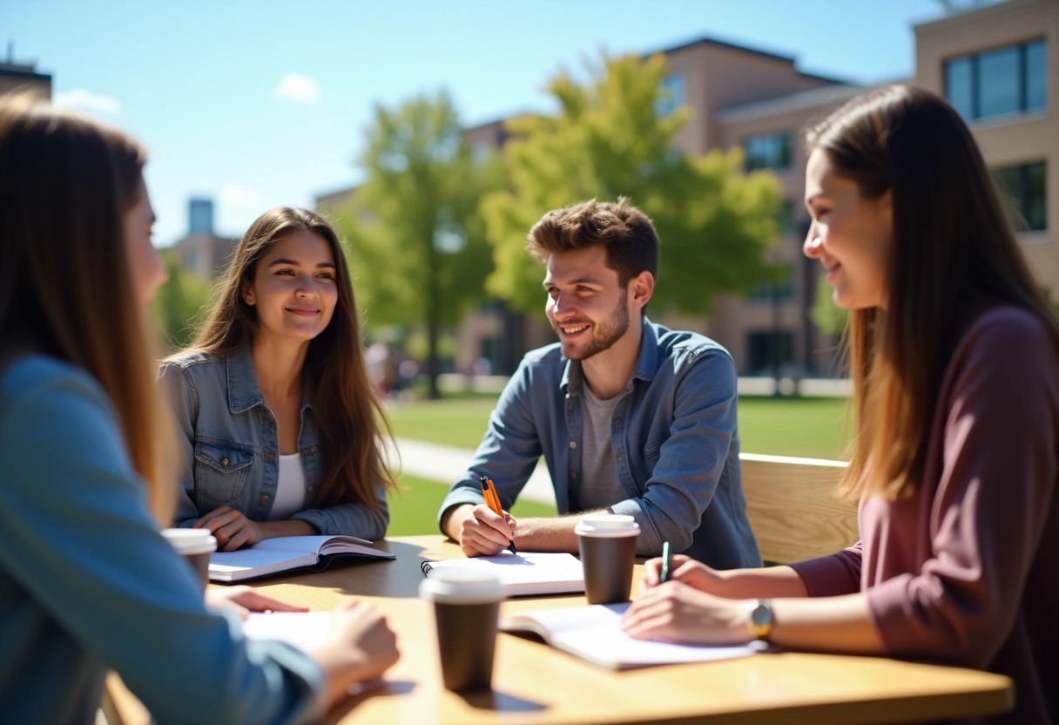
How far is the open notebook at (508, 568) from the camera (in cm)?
228.4
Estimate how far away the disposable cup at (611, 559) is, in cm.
194.9
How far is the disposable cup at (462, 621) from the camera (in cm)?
143.8
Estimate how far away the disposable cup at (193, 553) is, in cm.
183.8
